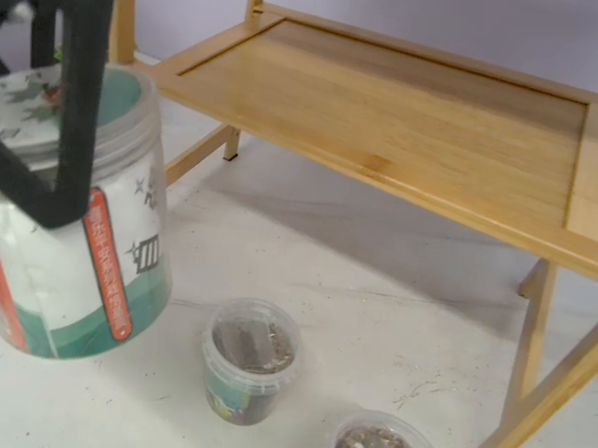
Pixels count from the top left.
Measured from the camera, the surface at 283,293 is 46.5 centimeters away.
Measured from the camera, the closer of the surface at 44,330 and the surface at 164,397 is the surface at 44,330.
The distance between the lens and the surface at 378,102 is 38.9 centimeters.
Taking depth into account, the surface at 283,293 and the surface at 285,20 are 25.2 centimeters apart.
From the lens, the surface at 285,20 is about 49.8 centimeters away.
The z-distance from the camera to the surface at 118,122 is 14.4 centimeters.
